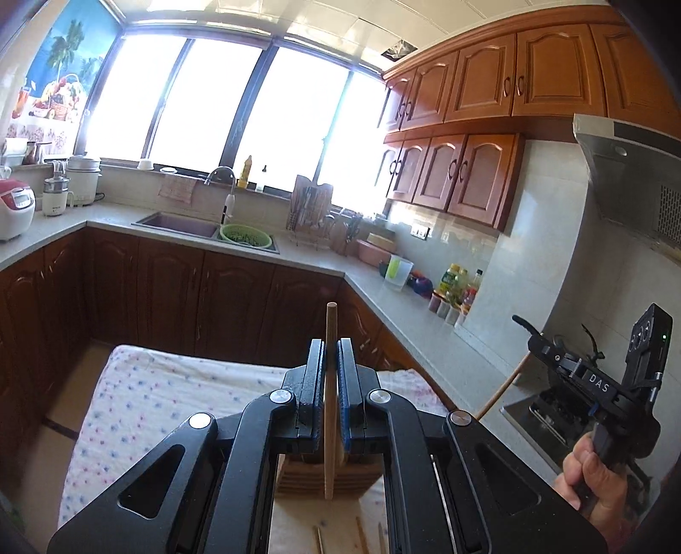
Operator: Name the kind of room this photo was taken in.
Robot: A kitchen
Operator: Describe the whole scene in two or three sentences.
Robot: A black two-jawed gripper holds a thin wooden stick upright above a table partly covered by a white cloth with small coloured spots. Around it are reddish-brown cabinets and a pale countertop with a sink, bottles and a rice cooker, under a row of bright windows. On the right, a hand holds another black device marked "DAS", with a wooden stick extending from it near the stove.
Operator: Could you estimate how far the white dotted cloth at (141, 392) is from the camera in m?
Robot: 0.36 m
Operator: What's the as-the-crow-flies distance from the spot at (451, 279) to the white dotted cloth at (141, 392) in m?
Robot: 1.35 m
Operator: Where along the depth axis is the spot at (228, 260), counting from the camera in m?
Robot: 1.18 m
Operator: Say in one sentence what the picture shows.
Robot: The picture shows a black gripper holding a wooden stick over a cloth-covered table in a kitchen, while a hand on the right holds a second black device.
